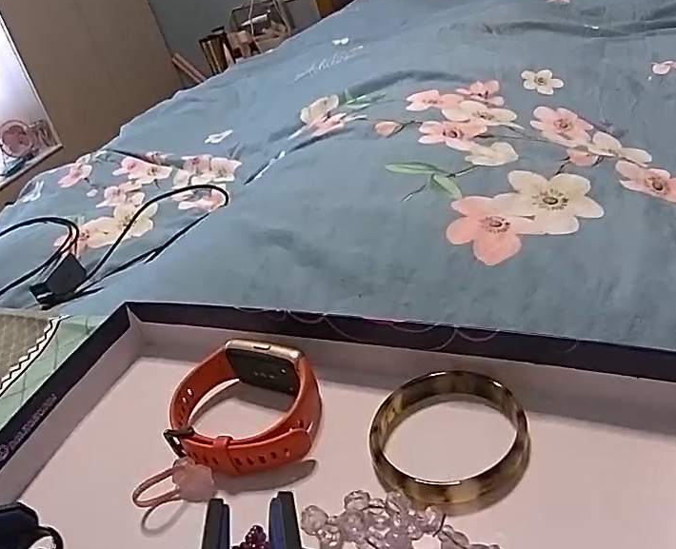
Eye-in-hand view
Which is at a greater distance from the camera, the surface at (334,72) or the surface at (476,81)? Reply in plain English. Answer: It would be the surface at (334,72).
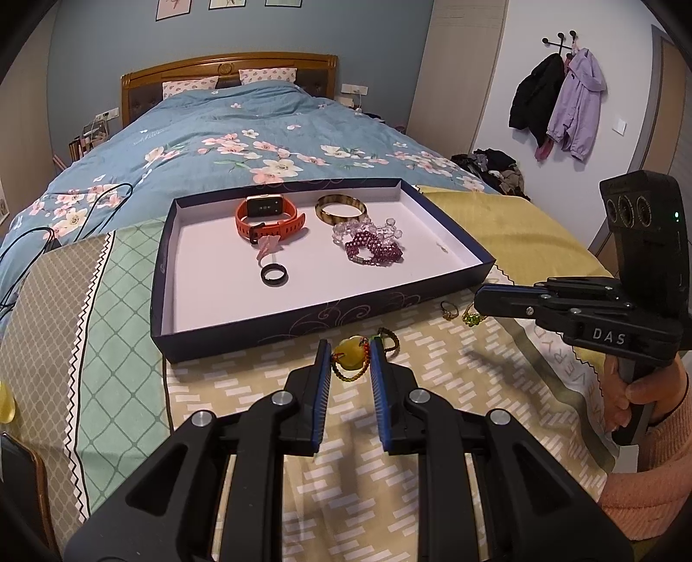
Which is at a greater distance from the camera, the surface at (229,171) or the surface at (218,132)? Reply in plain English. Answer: It would be the surface at (218,132).
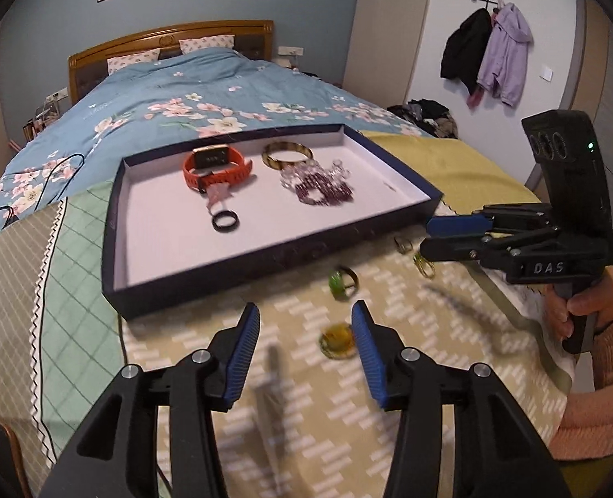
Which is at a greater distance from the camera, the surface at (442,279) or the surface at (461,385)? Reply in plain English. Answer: It would be the surface at (442,279).
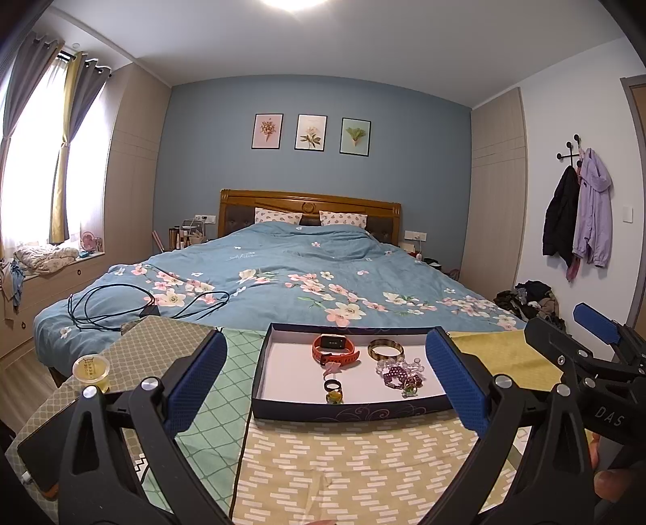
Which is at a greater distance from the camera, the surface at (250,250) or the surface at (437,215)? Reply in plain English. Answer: It would be the surface at (437,215).
